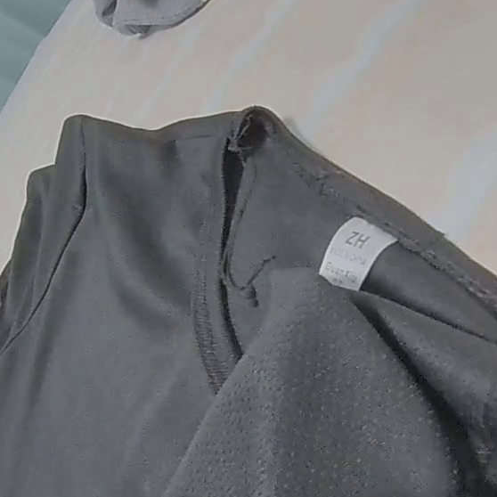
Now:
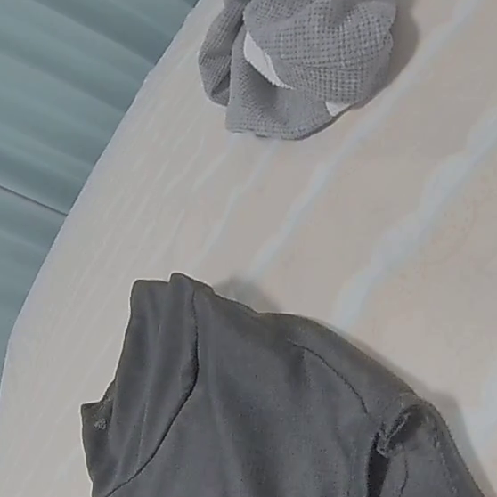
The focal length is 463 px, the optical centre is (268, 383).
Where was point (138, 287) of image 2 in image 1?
[34, 176]
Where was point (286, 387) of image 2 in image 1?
[160, 166]
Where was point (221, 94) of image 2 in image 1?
[111, 14]
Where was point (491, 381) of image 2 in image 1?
[314, 96]
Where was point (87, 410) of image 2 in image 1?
out of view
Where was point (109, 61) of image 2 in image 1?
[2, 35]
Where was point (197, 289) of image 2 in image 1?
[86, 121]
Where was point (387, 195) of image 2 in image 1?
[241, 31]
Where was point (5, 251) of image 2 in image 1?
out of view
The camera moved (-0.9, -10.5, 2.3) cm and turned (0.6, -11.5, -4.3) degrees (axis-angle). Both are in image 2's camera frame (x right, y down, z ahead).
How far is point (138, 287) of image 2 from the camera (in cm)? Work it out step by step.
Same point in image 1: (34, 176)
Lens distortion: too large to triangulate
Depth ≈ 35.2 cm
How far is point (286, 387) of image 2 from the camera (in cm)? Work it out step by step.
Same point in image 1: (160, 166)
Lens distortion: too large to triangulate
Depth ≈ 19.0 cm
